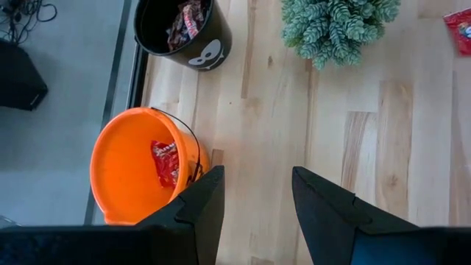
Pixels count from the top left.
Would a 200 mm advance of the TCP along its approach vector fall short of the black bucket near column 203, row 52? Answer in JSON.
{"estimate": true}
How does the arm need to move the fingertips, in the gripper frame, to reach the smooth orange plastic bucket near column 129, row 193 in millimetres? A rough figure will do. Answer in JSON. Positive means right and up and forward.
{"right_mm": -184, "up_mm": -164, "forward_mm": 228}
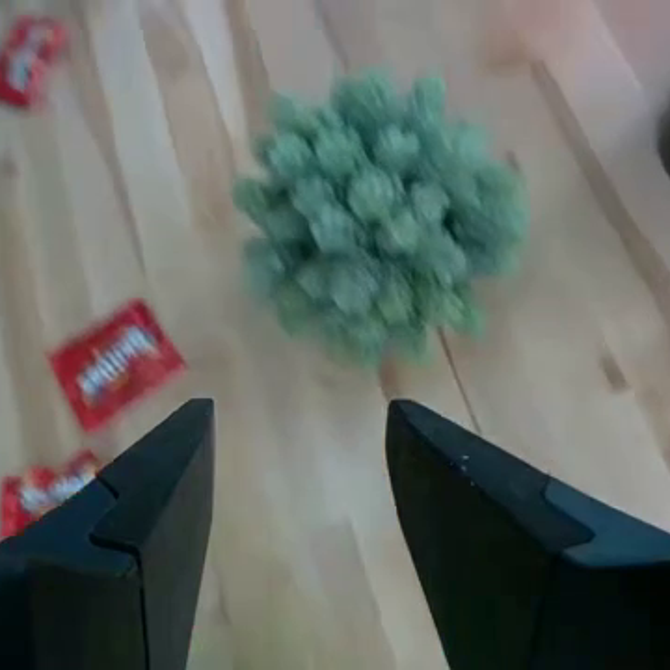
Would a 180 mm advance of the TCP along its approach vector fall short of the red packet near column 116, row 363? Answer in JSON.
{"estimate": true}
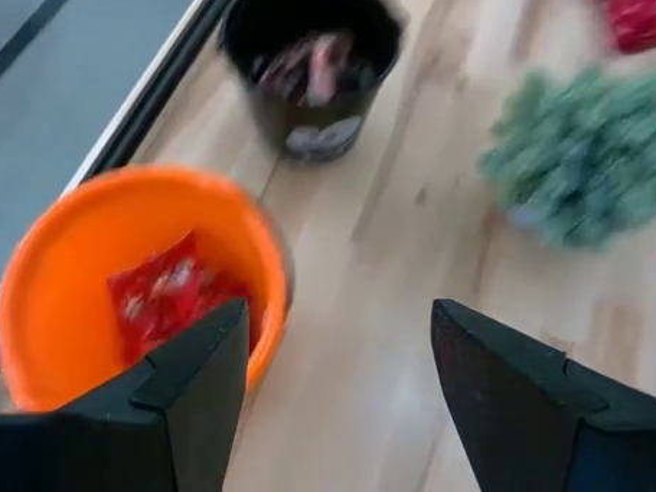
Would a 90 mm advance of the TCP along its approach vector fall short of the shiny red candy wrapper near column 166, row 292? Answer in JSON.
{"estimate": true}
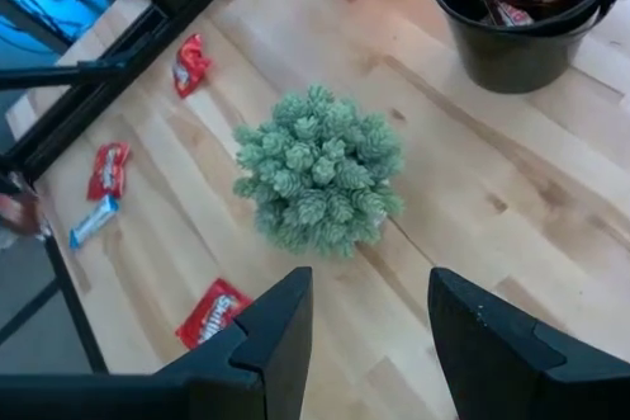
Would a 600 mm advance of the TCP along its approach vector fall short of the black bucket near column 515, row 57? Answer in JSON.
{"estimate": false}
